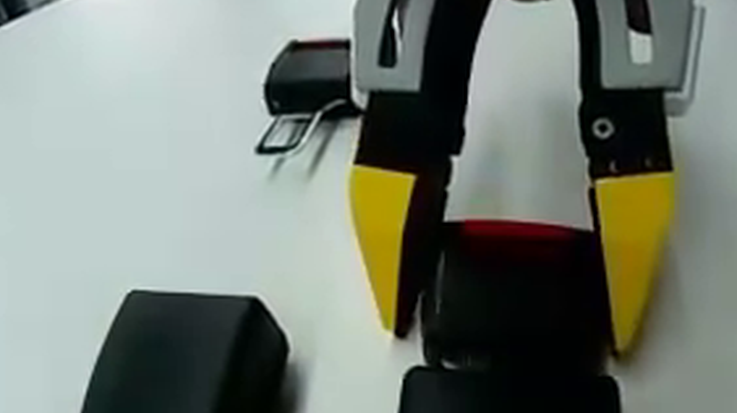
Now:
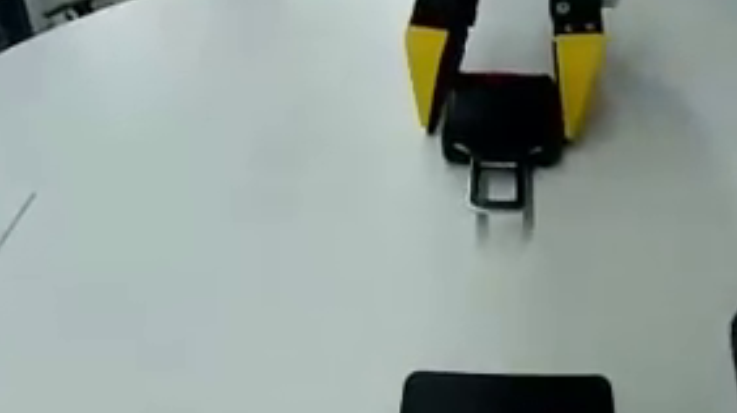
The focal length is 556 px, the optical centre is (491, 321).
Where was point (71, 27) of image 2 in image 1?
[53, 8]
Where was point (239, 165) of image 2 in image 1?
[124, 131]
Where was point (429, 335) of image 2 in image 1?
[205, 257]
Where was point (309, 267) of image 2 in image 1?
[143, 209]
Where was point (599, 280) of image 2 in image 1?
hidden
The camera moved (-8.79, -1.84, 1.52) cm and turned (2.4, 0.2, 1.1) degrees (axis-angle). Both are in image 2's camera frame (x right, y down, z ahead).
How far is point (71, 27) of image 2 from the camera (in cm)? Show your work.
Same point in image 1: (53, 8)
Lens distortion: too large to triangulate
Depth by eye ≈ 47.3 cm
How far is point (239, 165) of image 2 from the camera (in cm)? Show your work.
Same point in image 1: (124, 131)
Lens distortion: too large to triangulate
Depth by eye ≈ 23.3 cm
